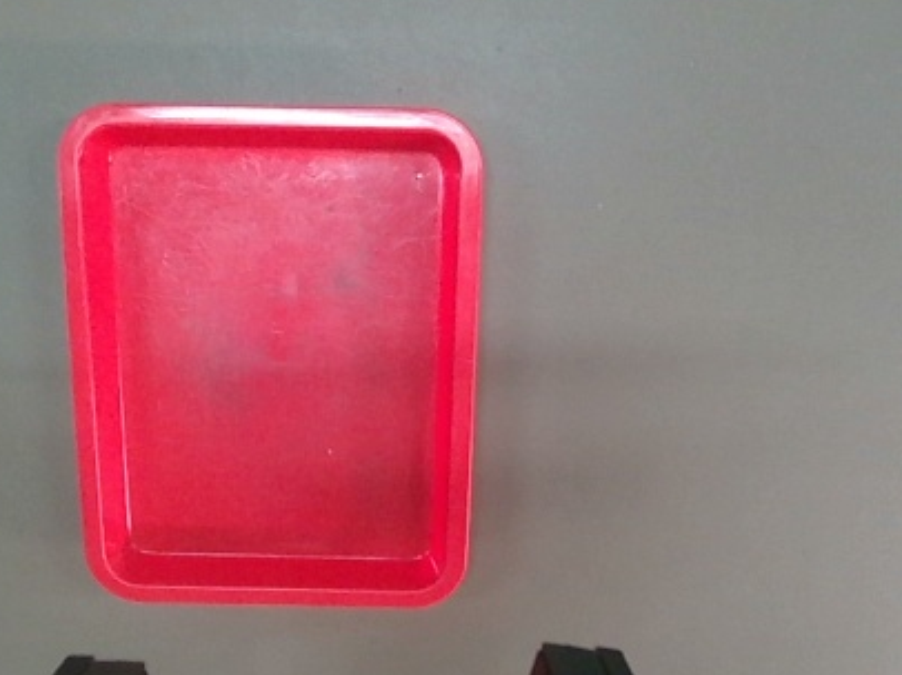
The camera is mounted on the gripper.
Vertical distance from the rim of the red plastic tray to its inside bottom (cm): 2.8 centimeters
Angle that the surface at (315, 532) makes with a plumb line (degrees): 90°
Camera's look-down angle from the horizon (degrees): 80°
